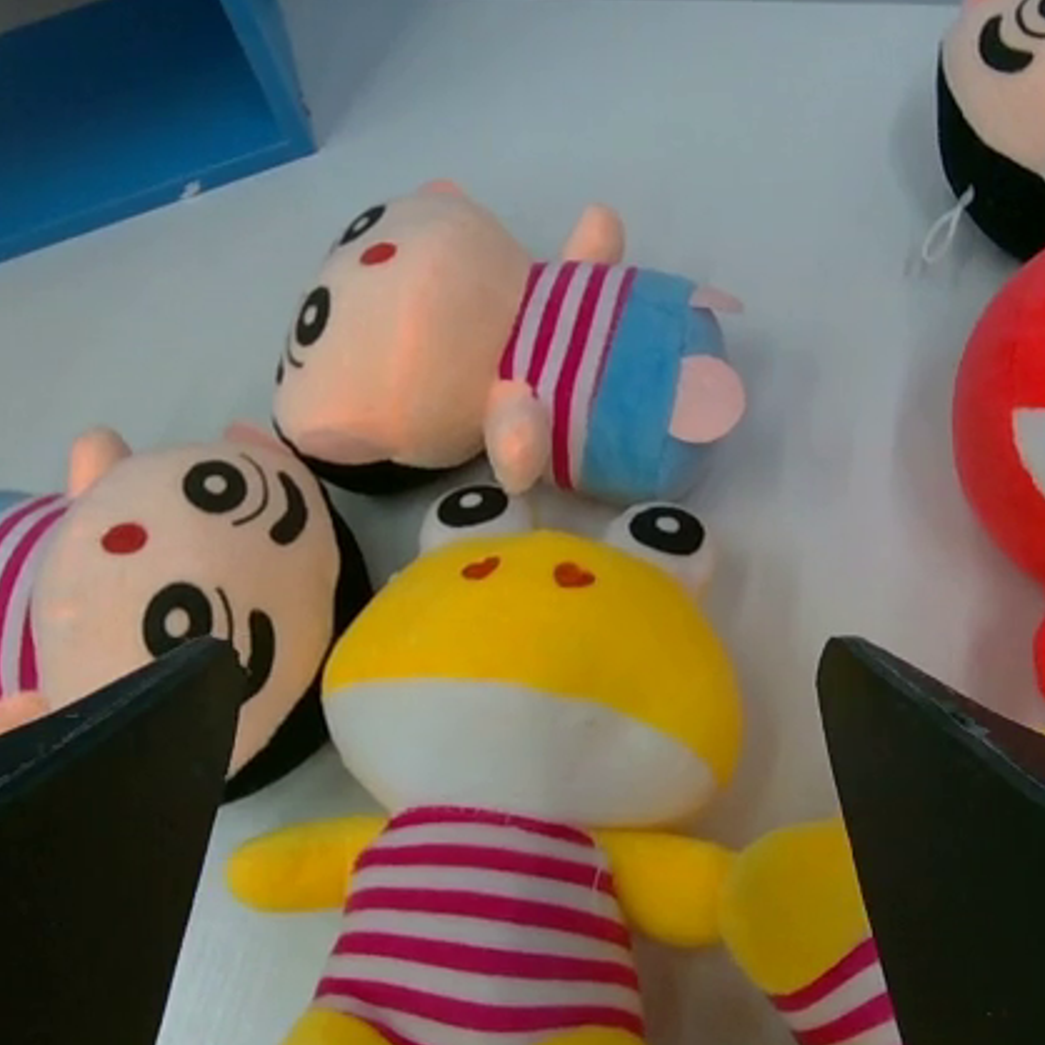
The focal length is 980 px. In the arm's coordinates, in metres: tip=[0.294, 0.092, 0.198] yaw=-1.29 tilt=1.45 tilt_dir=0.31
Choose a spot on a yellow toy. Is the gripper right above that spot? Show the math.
Yellow toy: pixel (513, 843)
Spot straight below the gripper: (616, 870)
Gap right in the picture ≈ -0.026 m
Gap up in the picture ≈ 0.004 m
Picture right, in the arm's axes = (cos(yaw), sin(yaw)) = (cos(-1.29), sin(-1.29)) = (0.277, -0.961)
Picture up, in the arm's axes = (-sin(yaw), cos(yaw)) = (0.961, 0.277)
Move = gap right × picture right + gap up × picture up = -0.026 × (0.277, -0.961) + 0.004 × (0.961, 0.277) = (-0.003, 0.026) m
New position = tip + move = (0.294, 0.092) + (-0.003, 0.026) = (0.291, 0.118) m
Distance to move = √((-0.003)² + 0.026²) = 0.026 m
Lined up (within 0.02 m)? 0.026 ≥ 0.02, so no
